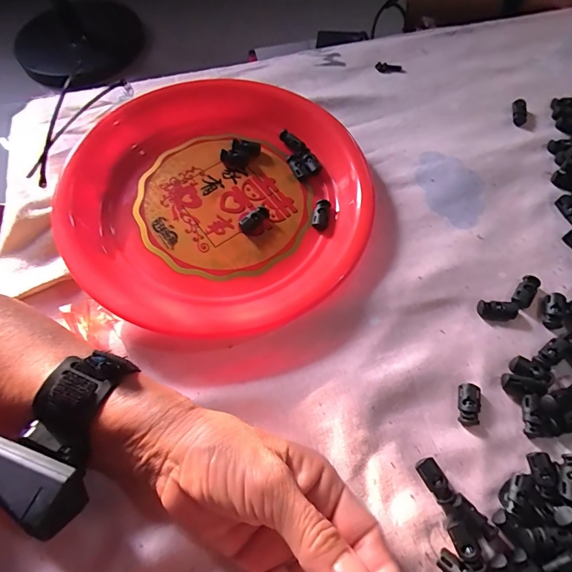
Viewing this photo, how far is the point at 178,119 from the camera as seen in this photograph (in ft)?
1.17

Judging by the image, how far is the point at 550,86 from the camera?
39.3cm

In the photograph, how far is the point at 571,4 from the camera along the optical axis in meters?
0.46

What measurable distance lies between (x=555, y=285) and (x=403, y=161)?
0.17 m

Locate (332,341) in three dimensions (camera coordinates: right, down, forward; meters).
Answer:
(0.035, 0.042, 0.282)

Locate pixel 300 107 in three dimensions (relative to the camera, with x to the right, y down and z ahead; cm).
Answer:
(1.4, -17.2, 35.9)

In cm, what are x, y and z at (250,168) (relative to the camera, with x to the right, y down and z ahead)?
(-3.4, -11.1, 34.9)

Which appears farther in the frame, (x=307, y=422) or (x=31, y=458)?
(x=307, y=422)

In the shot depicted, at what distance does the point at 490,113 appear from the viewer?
383 millimetres

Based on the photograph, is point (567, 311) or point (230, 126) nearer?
point (567, 311)

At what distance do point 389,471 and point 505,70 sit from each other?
0.43 metres

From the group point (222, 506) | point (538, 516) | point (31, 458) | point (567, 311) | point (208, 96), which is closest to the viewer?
point (222, 506)

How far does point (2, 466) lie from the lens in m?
0.21

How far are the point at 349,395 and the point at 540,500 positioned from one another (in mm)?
133

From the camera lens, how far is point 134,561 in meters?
0.22

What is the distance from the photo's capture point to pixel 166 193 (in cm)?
33.1

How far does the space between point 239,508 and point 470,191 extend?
1.028 feet

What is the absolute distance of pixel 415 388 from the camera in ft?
0.88

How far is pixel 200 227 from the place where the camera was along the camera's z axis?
318 millimetres

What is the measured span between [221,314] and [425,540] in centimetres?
19.9

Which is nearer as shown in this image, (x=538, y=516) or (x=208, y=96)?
(x=538, y=516)

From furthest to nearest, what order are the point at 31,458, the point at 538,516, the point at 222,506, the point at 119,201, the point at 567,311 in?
the point at 119,201 → the point at 567,311 → the point at 538,516 → the point at 31,458 → the point at 222,506

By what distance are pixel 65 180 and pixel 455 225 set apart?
1.115 feet
